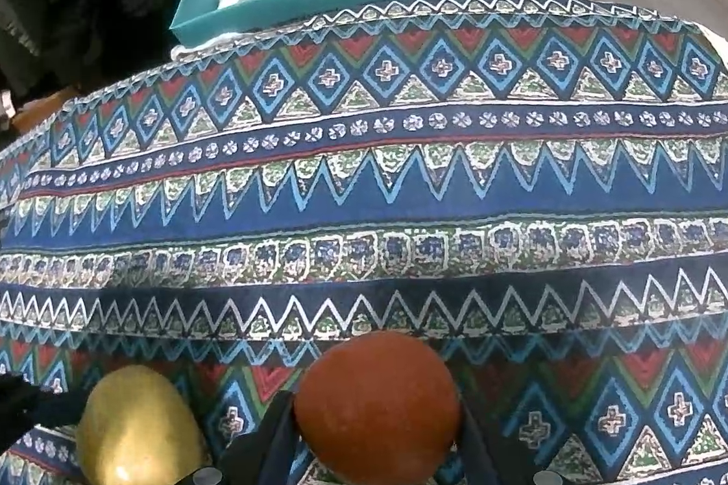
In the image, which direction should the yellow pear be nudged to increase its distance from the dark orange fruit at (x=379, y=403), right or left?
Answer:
left
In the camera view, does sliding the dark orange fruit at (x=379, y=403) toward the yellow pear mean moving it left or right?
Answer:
left
